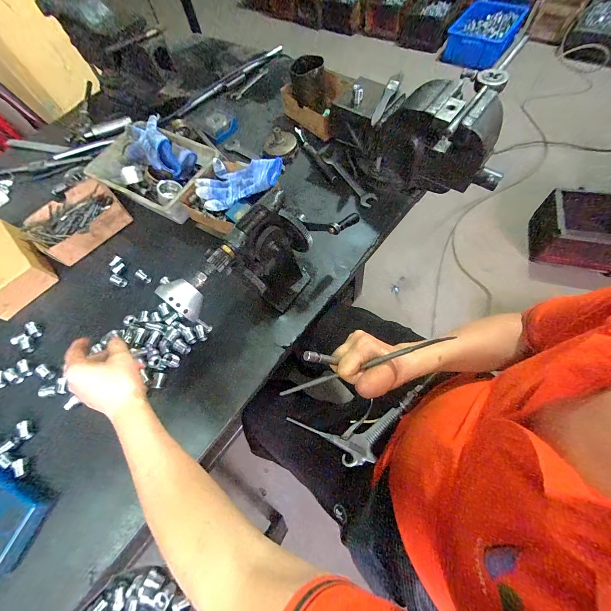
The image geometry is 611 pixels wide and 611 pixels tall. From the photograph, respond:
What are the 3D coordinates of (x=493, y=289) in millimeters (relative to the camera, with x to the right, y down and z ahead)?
(754, -64, 1128)

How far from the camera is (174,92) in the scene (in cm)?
81.2

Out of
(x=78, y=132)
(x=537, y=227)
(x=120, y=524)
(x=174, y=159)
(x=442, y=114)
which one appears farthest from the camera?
(x=537, y=227)

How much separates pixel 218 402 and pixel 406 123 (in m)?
0.547

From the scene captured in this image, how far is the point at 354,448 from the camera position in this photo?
0.468 m

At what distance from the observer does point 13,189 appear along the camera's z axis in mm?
682

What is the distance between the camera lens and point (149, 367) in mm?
447

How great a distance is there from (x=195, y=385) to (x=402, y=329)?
388 mm

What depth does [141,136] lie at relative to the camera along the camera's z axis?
57.0 centimetres

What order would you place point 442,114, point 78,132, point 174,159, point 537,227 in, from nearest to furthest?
1. point 442,114
2. point 174,159
3. point 78,132
4. point 537,227

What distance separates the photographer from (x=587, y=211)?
1028mm

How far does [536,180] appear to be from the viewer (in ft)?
4.469

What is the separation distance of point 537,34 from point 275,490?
2835 mm

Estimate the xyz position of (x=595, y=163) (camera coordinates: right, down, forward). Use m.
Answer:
(1.408, -0.691, 1.368)

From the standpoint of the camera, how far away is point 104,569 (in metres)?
0.359

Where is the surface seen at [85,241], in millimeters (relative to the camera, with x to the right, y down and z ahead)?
(-441, -127, 564)

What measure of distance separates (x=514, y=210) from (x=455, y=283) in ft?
2.171

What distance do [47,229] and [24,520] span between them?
0.506 meters

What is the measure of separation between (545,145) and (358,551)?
187.3cm

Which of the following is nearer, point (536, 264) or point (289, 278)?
point (289, 278)

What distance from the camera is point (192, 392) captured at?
44.8 centimetres

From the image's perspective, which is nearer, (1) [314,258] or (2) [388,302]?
(1) [314,258]
